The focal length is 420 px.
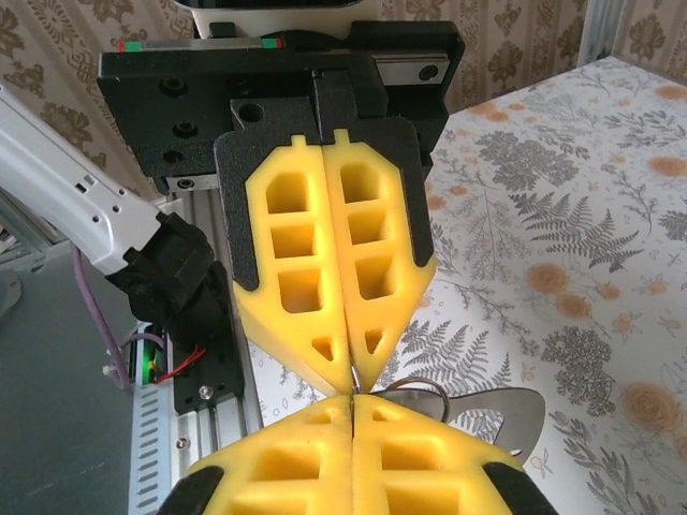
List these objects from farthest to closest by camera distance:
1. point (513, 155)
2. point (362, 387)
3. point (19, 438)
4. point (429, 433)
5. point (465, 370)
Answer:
point (513, 155)
point (19, 438)
point (465, 370)
point (362, 387)
point (429, 433)

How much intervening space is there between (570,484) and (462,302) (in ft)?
0.606

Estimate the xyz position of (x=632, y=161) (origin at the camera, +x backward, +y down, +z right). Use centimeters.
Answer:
(-52.8, -12.2, 36.4)

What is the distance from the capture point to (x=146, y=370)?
1.525 feet

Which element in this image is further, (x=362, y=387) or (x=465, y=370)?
(x=465, y=370)

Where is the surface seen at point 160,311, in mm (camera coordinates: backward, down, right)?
(-390, 51, -174)

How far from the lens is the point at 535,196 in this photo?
1.711ft

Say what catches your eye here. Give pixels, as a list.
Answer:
- flat silver tag (505, 413)

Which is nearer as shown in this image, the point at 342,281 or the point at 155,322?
the point at 342,281

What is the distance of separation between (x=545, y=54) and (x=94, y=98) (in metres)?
0.753

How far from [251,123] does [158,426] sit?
15.87 inches

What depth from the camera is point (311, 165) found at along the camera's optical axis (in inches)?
4.16

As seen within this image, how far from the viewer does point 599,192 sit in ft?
1.654

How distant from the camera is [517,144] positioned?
60.0 cm

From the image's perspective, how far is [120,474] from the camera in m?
0.389

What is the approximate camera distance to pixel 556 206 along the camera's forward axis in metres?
0.502

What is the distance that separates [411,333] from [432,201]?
20.4cm

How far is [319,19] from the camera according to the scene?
0.407 feet
